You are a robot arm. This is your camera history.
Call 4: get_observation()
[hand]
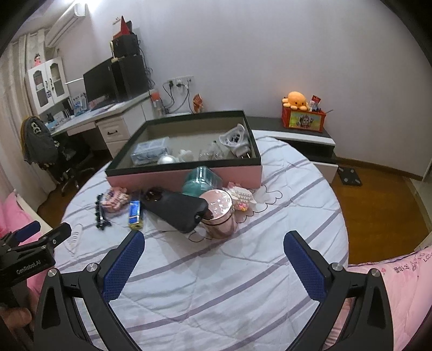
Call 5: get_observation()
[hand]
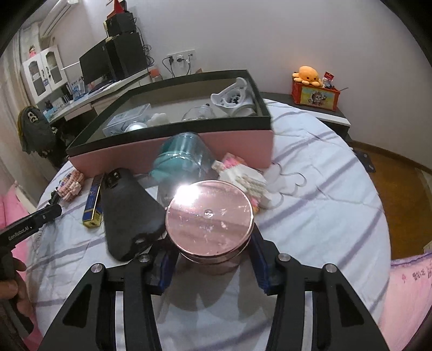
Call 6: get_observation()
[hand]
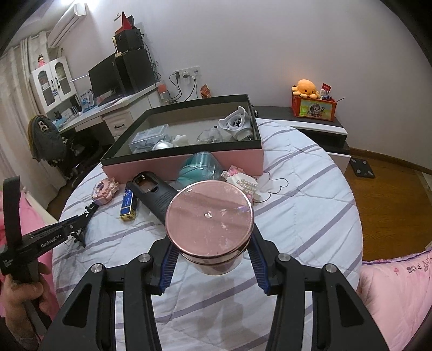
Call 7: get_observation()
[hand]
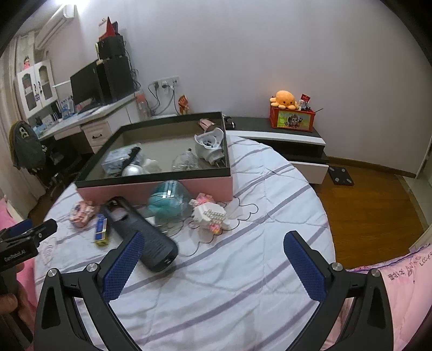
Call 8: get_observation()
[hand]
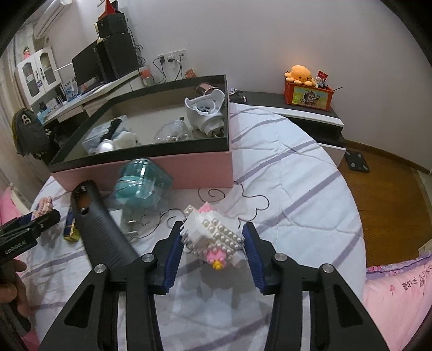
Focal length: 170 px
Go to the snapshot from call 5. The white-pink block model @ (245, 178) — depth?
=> about 12.8 centimetres
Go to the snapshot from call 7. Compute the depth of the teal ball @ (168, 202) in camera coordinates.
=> about 20.5 centimetres
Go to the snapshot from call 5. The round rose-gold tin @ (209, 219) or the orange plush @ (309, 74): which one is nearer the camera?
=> the round rose-gold tin
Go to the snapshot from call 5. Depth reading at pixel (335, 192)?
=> about 13.5 centimetres
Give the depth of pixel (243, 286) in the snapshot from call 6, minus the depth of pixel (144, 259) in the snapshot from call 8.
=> 6.4 centimetres
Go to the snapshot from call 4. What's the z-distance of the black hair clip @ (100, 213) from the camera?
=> about 25.2 centimetres
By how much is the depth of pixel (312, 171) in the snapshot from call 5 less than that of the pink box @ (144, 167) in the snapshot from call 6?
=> 9.6 centimetres
